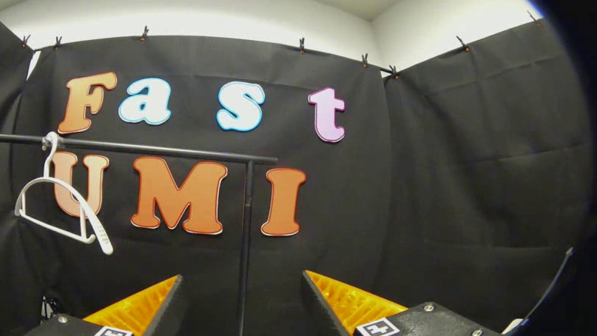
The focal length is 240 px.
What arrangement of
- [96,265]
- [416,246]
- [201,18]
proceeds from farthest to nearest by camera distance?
[201,18] → [416,246] → [96,265]

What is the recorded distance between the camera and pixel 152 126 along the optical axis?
2.738ft

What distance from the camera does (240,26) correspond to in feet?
4.986

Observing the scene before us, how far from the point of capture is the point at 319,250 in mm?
1053

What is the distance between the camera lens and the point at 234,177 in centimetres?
94.2

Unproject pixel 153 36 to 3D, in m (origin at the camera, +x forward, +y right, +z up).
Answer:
(0.863, -0.692, 0.791)

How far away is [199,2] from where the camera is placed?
4.582 ft

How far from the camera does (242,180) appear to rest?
95.4cm

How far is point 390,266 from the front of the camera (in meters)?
1.156

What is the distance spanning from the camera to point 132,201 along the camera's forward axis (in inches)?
30.16

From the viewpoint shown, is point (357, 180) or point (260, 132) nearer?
point (260, 132)

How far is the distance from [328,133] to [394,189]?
542mm

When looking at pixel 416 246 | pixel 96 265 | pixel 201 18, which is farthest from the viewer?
pixel 201 18

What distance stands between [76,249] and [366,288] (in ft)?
4.915

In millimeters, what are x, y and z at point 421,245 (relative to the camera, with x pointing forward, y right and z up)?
(1096, 703, -460)

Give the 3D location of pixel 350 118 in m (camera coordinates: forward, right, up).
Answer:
(1.193, 0.281, 0.284)

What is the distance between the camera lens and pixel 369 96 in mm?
1276

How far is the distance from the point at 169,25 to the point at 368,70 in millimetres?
1478

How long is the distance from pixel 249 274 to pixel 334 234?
17.37 inches

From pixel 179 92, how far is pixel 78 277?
114.3 centimetres

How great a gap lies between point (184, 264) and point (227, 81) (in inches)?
37.14

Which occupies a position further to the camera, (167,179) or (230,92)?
(230,92)

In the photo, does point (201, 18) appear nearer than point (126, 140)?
No
